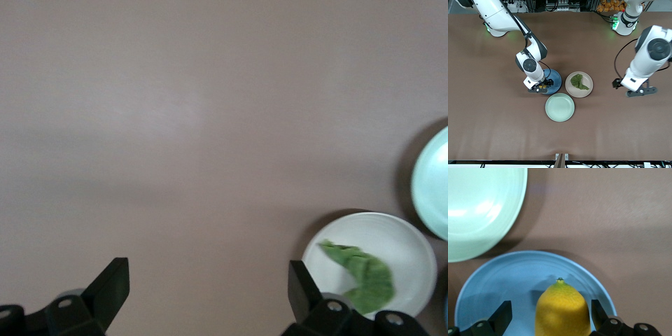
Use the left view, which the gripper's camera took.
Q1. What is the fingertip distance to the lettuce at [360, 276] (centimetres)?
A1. 35.0cm

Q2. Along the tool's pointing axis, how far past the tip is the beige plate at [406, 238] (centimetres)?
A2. 24.3cm

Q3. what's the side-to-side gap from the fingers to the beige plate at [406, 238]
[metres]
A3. right: 0.286m

